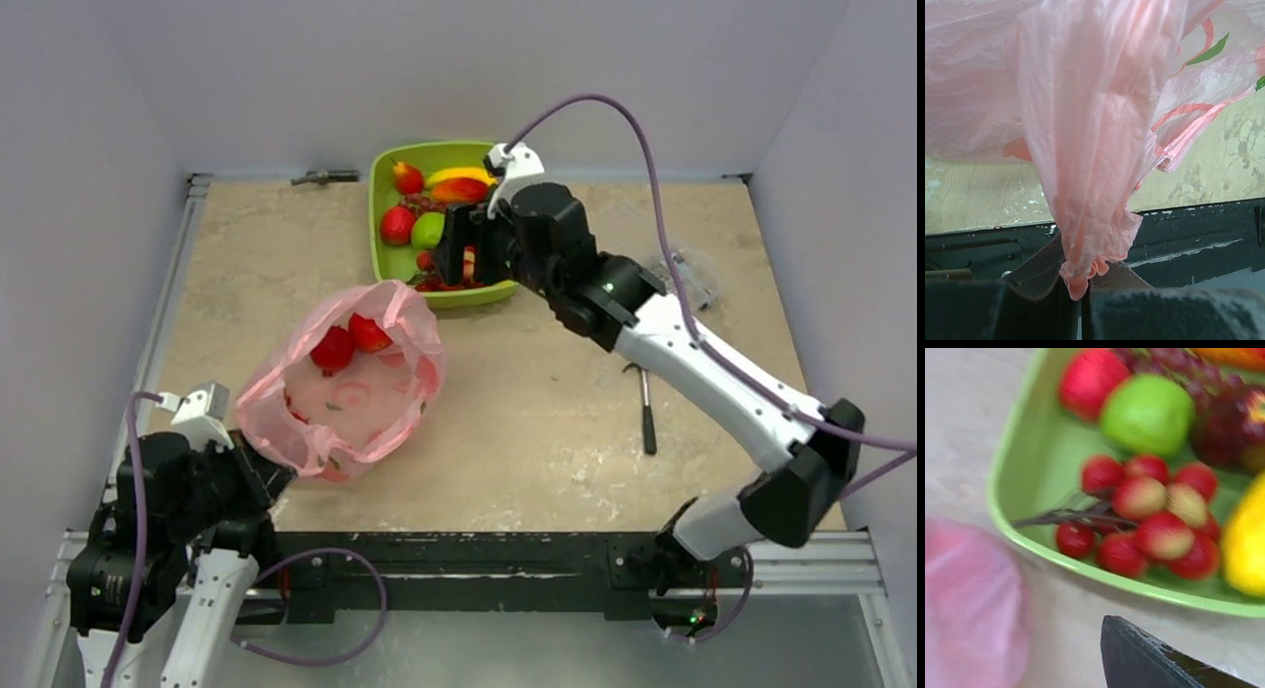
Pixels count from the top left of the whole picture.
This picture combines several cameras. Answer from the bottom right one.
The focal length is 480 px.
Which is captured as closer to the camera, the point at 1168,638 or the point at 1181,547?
the point at 1181,547

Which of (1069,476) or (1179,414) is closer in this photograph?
(1179,414)

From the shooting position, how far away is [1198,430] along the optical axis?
0.433 m

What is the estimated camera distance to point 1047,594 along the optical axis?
45.3 centimetres

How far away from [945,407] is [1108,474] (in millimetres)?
248

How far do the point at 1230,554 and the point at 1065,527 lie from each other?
0.132m

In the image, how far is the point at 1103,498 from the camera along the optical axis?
0.413m

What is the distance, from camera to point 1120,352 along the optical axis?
1.655ft

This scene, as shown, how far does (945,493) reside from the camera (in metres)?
0.504

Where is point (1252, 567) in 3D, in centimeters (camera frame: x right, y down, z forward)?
(11.5, 3.8, 39.0)

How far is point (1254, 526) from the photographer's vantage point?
0.400 meters

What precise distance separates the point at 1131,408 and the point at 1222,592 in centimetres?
17.3

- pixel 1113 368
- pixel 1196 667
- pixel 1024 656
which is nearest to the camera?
pixel 1196 667

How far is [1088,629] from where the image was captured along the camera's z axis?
1.437ft

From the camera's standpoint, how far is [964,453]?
0.521 meters

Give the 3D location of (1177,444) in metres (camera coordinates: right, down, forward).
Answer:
(0.068, -0.063, 0.440)

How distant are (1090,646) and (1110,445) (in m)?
0.200
